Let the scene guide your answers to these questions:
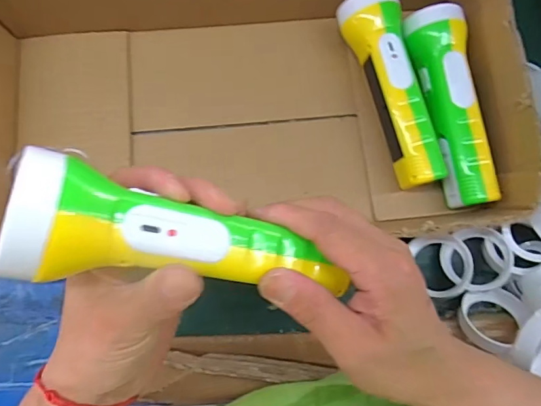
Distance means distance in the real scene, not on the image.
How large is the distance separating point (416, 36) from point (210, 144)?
0.675 feet

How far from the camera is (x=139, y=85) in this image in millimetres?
402

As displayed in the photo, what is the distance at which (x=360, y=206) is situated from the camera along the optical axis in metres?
0.392

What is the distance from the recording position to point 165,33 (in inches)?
16.24

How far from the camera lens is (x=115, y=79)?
40.0cm

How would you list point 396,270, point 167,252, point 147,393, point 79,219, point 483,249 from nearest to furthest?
point 79,219
point 167,252
point 396,270
point 147,393
point 483,249

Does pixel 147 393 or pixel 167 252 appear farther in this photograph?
pixel 147 393

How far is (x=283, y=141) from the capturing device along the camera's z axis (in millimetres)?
402

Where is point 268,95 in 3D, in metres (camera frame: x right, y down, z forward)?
(-0.002, -0.102, 0.410)

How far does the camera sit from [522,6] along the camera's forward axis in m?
0.458

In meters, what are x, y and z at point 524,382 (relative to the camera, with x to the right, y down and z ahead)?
(0.140, 0.099, 0.247)

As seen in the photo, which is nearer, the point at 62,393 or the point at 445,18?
the point at 62,393

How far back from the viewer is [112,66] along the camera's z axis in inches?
15.82

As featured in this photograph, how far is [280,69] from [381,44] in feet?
0.315

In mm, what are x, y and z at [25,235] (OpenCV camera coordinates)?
(-88, 12, 159)

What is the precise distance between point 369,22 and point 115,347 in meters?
0.316

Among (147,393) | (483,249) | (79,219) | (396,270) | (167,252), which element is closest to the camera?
(79,219)

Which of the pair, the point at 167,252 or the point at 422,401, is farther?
the point at 422,401

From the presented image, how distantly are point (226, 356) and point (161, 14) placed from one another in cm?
29.8

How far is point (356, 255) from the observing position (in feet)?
0.706

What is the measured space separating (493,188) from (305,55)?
20.4 cm

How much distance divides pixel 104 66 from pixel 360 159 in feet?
0.825

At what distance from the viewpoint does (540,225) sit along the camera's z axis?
0.356m
